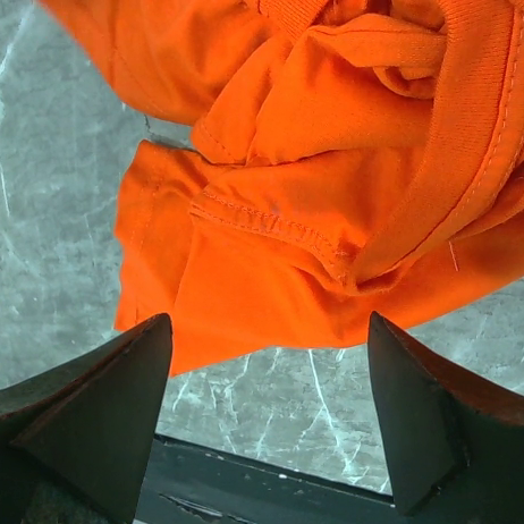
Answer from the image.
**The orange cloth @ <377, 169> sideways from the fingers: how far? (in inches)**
1.6 in right

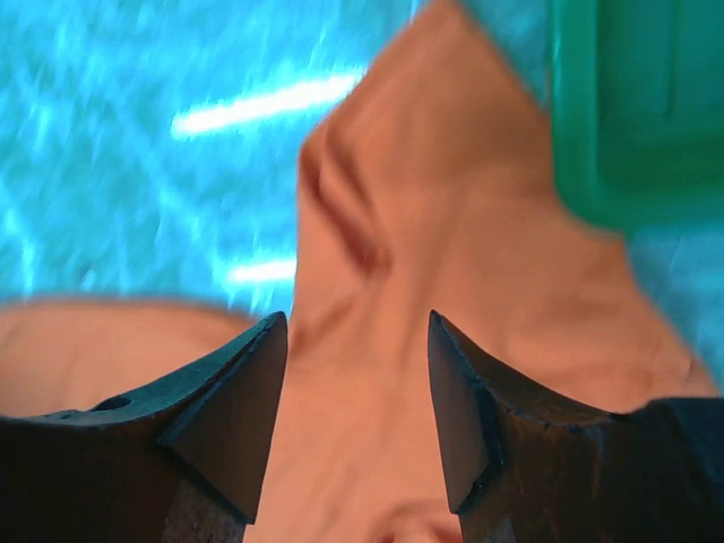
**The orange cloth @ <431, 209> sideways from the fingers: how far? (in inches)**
1.3 in right

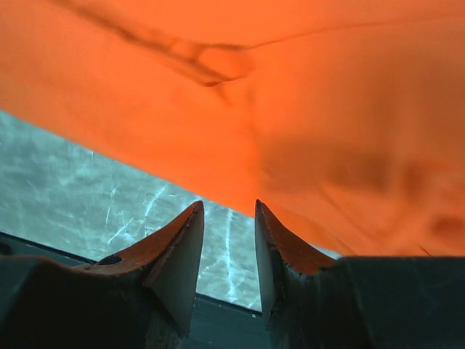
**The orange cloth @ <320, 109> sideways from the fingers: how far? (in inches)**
2.3 in right

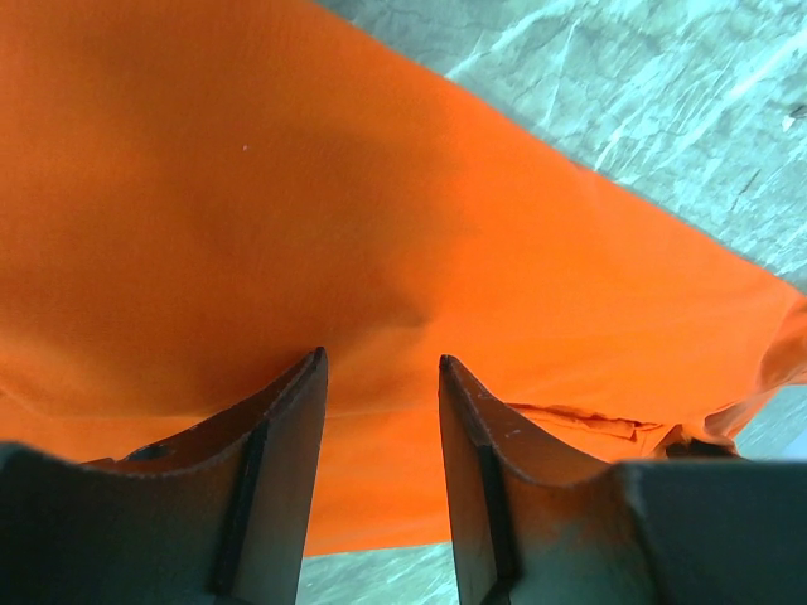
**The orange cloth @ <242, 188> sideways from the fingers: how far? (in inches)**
1.3 in left

